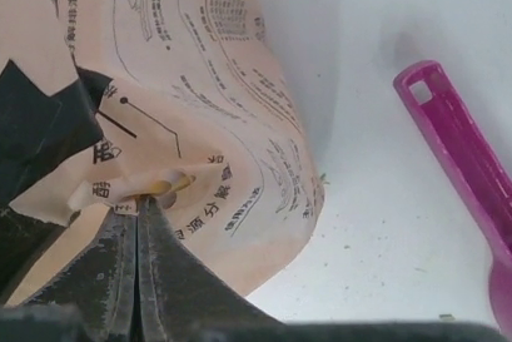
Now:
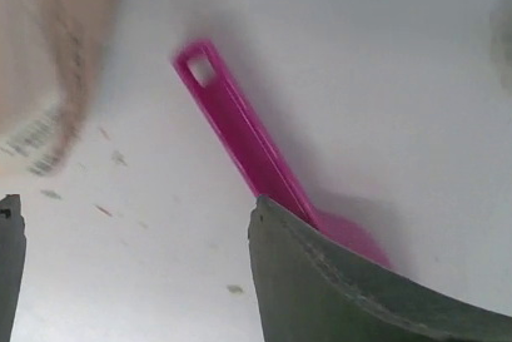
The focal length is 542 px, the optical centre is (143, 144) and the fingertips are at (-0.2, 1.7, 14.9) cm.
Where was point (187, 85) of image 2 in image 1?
[408, 106]
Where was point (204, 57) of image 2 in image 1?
[420, 79]
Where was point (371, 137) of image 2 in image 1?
out of view
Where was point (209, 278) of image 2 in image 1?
[432, 292]
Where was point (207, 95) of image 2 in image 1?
[425, 114]
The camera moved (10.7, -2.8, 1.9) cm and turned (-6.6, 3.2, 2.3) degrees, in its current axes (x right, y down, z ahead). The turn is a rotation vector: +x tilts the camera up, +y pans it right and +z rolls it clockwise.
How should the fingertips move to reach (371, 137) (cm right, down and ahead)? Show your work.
Match in image 1: out of view, so can't triangulate
Depth by eye ≈ 27.6 cm
Right of the camera = (x − centre x) × depth / focal length = (371 − 143) × 27.6 / 542 = 11.6 cm
Down from the camera = (y − centre y) × depth / focal length = (137 − 144) × 27.6 / 542 = -0.4 cm
From the fingertips = (right, down, depth) − fingertips = (11.6, -0.4, 27.6) − (-0.2, 1.7, 14.9) = (11.8, -2.1, 12.7) cm
Is that point where the fingertips would close? no
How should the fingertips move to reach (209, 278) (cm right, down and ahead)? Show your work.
Match in image 1: (432, 292)
Lens distortion: small
With the camera's turn undone = (432, 292) rotated by (6.6, -3.2, -2.3) degrees = (392, 213)
Disparity in x = 392 − 209 = 183 px
Pixels from centre = 392 − 143 = 249 px
Depth = (focal length × move right − pixels from centre × move ahead) / disparity = (542 × 10.7 − 249 × 1.9) / 183 = (5799.4 − 473.1) / 183 = 5326.3 / 183 = 29.1 cm
Right of the camera = (x − centre x) × depth / focal length = (209 − 143) × 29.1 / 542 = 3.5 cm
Down from the camera = (y − centre y) × depth / focal length = (278 − 144) × 29.1 / 542 = 7.2 cm
From the fingertips = (right, down, depth) − fingertips = (3.5, 7.2, 29.1) − (-0.2, 1.7, 14.9) = (3.7, 5.5, 14.2) cm
Is that point where the fingertips would close? no
